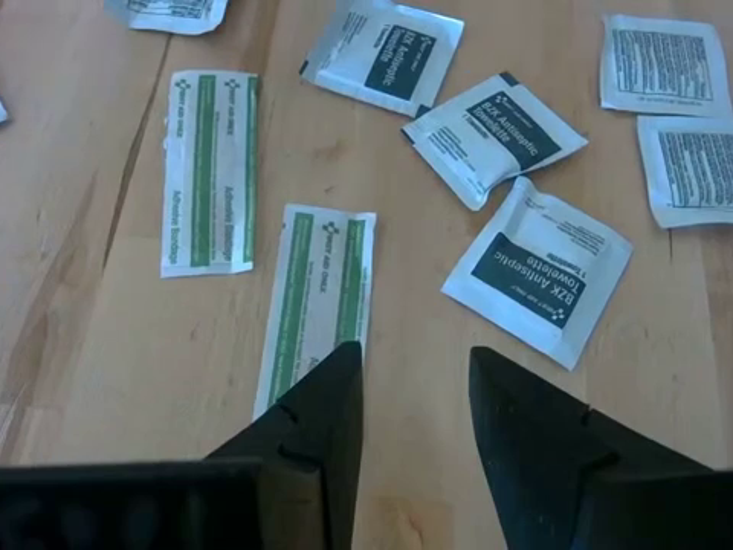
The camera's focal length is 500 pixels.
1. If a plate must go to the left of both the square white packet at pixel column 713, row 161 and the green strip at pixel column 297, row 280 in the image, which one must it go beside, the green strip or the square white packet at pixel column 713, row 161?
the green strip
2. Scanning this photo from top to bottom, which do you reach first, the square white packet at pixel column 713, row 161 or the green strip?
the square white packet
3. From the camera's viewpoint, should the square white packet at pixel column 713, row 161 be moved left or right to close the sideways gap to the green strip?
left
